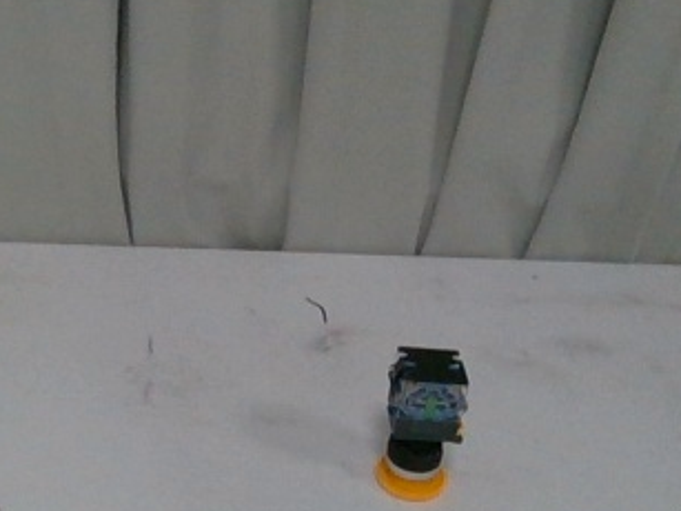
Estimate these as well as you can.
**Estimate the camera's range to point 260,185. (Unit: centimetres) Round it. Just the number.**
68

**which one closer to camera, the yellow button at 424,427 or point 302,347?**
yellow button at 424,427

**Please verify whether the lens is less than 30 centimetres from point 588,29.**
no

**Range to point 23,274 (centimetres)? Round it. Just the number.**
64

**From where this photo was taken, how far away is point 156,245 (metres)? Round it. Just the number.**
0.70

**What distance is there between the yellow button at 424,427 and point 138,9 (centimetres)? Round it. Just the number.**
33

